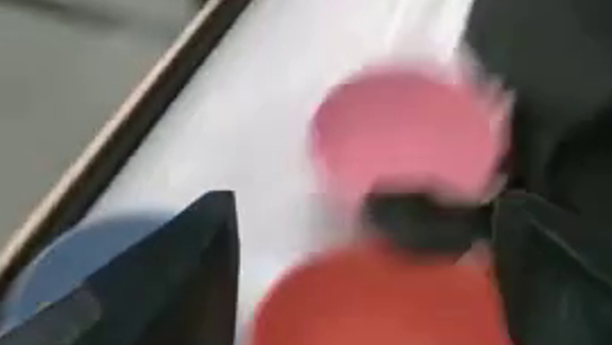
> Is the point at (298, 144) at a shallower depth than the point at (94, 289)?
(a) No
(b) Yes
a
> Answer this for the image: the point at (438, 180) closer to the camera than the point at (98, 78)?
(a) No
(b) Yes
b
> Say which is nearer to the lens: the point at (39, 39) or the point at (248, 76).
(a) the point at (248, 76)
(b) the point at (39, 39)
a
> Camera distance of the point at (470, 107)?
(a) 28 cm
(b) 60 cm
b
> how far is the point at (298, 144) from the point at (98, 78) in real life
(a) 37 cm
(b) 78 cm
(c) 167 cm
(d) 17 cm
c
